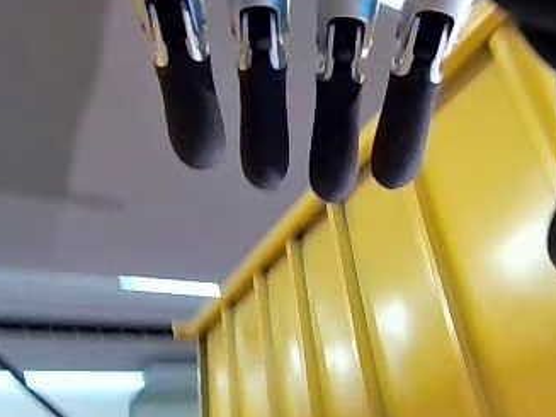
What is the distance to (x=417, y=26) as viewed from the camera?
0.125m

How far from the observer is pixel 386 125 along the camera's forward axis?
0.154 m

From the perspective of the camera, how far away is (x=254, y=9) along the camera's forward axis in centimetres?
13.9

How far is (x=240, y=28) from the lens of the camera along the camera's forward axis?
144 millimetres

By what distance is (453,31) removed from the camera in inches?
5.11

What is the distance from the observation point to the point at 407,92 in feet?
0.482

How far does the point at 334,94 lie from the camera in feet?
0.491

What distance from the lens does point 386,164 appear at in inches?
6.25

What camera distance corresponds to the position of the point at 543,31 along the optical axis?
0.220ft
